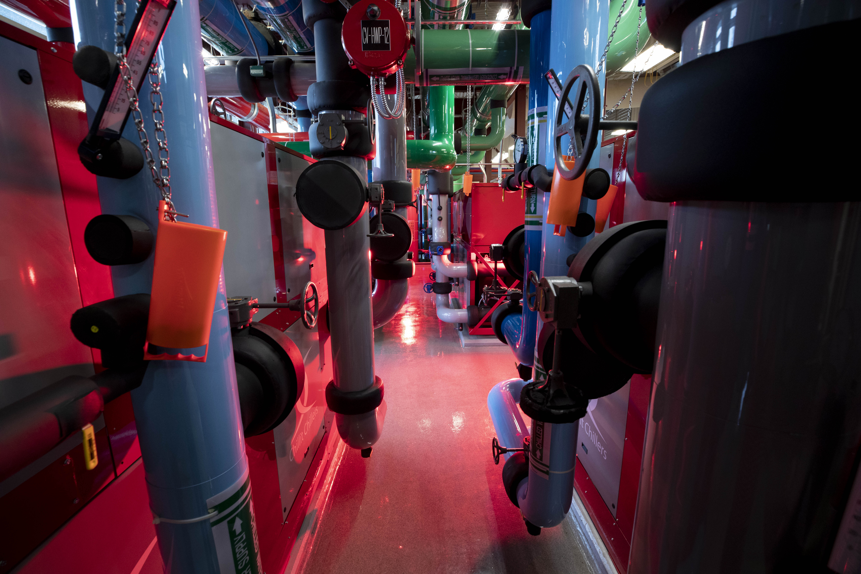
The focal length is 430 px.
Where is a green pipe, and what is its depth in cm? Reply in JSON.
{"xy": [471, 58], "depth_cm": 322.3}
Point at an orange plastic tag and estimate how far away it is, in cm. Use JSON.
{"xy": [183, 287], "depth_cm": 89.8}
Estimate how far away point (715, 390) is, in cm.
78.7
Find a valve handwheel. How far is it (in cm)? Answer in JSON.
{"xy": [578, 121], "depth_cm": 107.7}
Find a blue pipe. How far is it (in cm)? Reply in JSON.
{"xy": [536, 196], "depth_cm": 240.5}
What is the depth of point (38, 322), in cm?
102.7
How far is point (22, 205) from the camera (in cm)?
100.0
